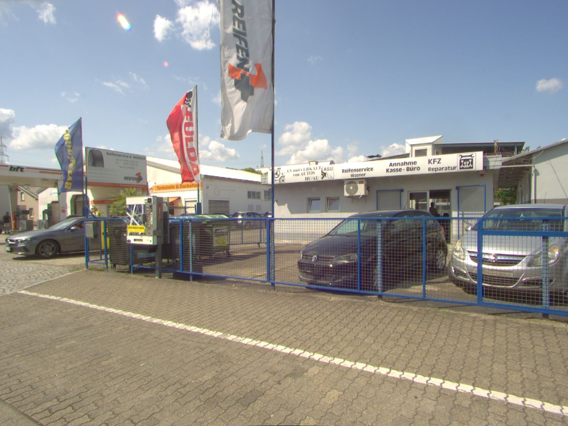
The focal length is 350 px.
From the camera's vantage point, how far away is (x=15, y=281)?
303 inches

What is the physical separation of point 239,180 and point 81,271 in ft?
83.0

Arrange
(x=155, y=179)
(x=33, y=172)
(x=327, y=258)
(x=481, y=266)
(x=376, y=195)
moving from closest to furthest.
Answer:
(x=481, y=266) → (x=327, y=258) → (x=376, y=195) → (x=33, y=172) → (x=155, y=179)

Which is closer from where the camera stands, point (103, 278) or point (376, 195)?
point (103, 278)

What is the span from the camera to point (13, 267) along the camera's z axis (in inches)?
388

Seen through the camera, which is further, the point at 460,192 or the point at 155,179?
the point at 155,179

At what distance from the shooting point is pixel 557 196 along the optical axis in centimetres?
2694

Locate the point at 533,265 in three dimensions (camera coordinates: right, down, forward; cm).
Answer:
(342, 69, 476)

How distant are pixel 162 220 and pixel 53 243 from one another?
702 centimetres

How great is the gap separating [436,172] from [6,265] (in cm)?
1431

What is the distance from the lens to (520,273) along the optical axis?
489 centimetres

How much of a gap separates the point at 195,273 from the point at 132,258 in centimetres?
211

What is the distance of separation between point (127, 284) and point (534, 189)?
3111 cm

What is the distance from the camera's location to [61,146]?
16806mm

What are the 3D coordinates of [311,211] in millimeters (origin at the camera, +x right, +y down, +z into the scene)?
(1284, -94, 16463)

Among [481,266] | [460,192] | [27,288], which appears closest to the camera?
[481,266]

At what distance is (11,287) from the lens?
7.13m

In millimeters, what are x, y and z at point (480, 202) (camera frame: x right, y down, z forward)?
(7169, -371, 12714)

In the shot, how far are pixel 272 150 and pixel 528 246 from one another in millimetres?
4269

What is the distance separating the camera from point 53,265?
1007 cm

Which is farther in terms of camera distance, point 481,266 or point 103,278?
point 103,278

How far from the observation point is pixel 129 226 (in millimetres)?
7930

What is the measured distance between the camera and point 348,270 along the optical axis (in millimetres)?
5479
